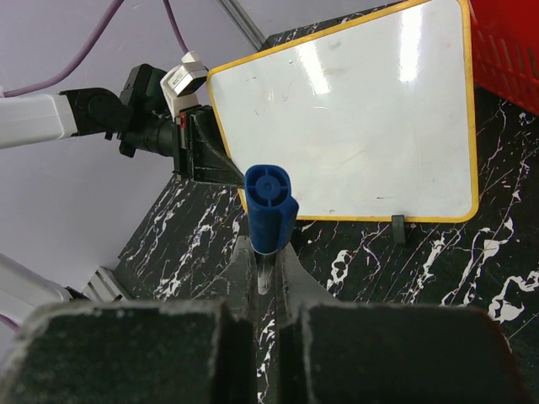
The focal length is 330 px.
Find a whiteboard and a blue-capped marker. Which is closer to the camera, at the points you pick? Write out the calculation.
Whiteboard: pixel (358, 105), depth ≈ 33.7 cm
Blue-capped marker: pixel (272, 206), depth ≈ 9.6 cm
Comparison: 9.6 < 33.7
Closer: blue-capped marker
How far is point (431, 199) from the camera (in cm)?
33.9
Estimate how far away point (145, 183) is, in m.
0.812
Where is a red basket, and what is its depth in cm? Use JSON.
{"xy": [504, 24], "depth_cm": 28.3}
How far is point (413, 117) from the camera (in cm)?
31.4
